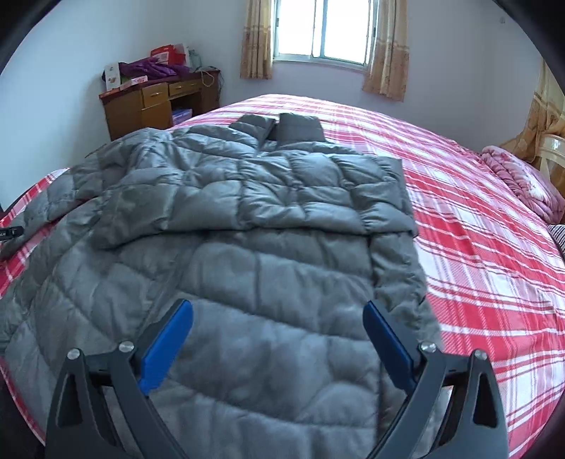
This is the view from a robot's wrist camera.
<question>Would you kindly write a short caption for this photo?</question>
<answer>Quilted jacket laid on a bed</answer>
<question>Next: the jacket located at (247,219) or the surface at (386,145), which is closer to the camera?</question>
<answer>the jacket located at (247,219)</answer>
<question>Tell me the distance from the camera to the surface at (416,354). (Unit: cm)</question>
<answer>6.2 centimeters</answer>
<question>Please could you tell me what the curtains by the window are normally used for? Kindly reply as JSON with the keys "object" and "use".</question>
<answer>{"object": "curtains", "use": "covering a window to block light and give privacy"}</answer>
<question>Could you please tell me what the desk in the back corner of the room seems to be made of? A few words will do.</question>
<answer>Brown wood</answer>
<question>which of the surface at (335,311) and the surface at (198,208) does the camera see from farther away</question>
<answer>the surface at (198,208)</answer>
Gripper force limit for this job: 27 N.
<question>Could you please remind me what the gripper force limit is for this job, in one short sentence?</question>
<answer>The gripper force limit is 27 N.</answer>
